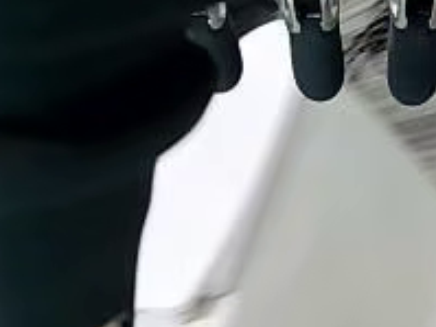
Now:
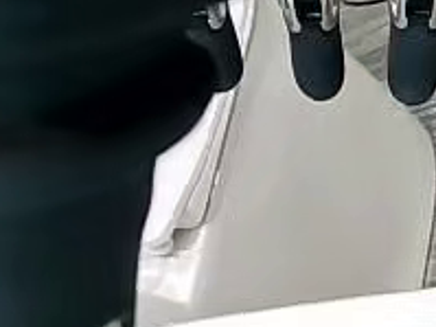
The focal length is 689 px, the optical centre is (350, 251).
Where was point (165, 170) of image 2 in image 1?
[193, 237]
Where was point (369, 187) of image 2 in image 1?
[396, 265]
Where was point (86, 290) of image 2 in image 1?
on the gripper
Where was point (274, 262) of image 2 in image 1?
out of view
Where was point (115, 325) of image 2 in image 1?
on the gripper
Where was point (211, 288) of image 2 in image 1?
out of view
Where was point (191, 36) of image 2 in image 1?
on the gripper
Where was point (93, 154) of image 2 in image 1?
on the gripper
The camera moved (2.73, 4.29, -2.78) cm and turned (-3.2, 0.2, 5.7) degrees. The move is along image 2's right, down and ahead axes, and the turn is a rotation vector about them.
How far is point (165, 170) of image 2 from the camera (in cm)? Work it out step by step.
Match in image 1: (193, 237)
Lens distortion: small
Corrected for the turn = (193, 237) rotated by (3.2, -0.2, -5.7) degrees = (188, 214)
Shift in y = 214 − 170 = 44 px
Pixels from centre = 214 − 251 = -37 px
Depth = (focal length × move down − pixels from centre × move ahead) ÷ shift = (689 × 4.29 − (-37) × (-2.78)) ÷ 44 = (2955.81 − 102.86) ÷ 44 = 2852.95 ÷ 44 = 64.8 cm
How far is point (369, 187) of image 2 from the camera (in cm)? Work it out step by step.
Match in image 1: (396, 265)
Lens distortion: small
Corrected for the turn = (396, 265) rotated by (3.2, -0.2, -5.7) degrees = (393, 222)
Shift in y = 222 − 187 = 35 px
Pixels from centre = 222 − 251 = -29 px
Depth = (focal length × move down − pixels from centre × move ahead) ÷ shift = (689 × 4.29 − (-29) × (-2.78)) ÷ 35 = (2955.81 − 80.62) ÷ 35 = 2875.19 ÷ 35 = 82.1 cm
